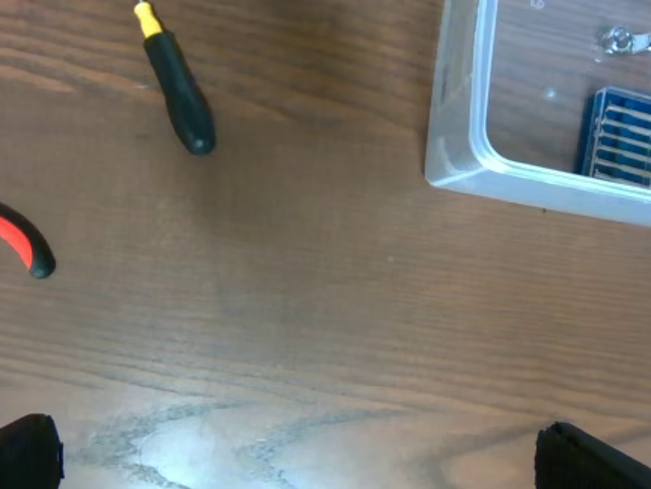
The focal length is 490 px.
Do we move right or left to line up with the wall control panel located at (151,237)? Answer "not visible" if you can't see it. not visible
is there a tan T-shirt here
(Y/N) N.
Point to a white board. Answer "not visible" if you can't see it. not visible
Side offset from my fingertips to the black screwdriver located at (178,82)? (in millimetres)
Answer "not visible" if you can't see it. Left by 75 mm.
